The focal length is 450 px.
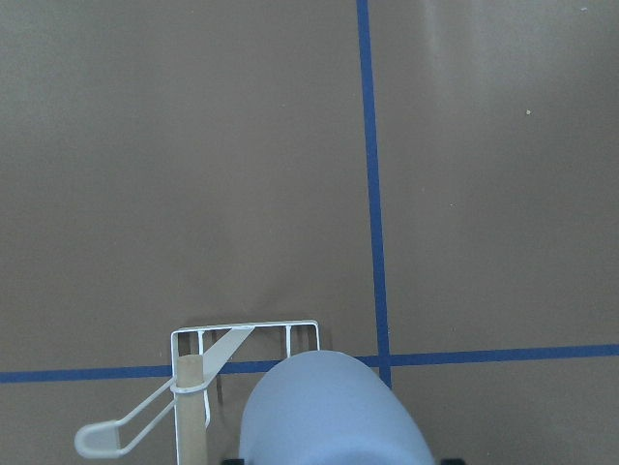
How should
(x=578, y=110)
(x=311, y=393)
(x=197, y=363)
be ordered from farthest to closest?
(x=578, y=110) → (x=197, y=363) → (x=311, y=393)

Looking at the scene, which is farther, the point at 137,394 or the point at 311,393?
the point at 137,394

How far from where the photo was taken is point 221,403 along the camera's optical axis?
41.2 centimetres

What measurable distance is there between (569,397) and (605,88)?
277mm

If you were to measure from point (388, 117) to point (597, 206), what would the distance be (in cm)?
20.1

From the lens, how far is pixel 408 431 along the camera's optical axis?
0.167 meters

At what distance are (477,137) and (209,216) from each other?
0.833 ft

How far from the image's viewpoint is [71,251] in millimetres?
422

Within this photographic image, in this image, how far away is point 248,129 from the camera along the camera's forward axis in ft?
1.360

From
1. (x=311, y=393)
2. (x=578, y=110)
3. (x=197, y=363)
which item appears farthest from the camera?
(x=578, y=110)

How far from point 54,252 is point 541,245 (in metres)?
0.447

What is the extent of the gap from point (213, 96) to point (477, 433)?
38.9cm

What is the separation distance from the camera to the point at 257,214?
41.3 cm

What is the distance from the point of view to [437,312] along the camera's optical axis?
404 millimetres

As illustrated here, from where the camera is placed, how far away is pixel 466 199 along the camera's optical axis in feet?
1.324

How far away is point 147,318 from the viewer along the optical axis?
41.7 centimetres

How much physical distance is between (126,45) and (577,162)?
427mm

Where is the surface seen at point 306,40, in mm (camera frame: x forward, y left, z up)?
(412, 3, 178)

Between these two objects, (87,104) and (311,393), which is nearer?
(311,393)

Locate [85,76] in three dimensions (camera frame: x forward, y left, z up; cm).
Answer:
(42.3, 21.1, 14.9)

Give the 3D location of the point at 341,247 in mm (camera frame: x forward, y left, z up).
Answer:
(409, -29, -12)

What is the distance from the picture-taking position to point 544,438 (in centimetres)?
39.8
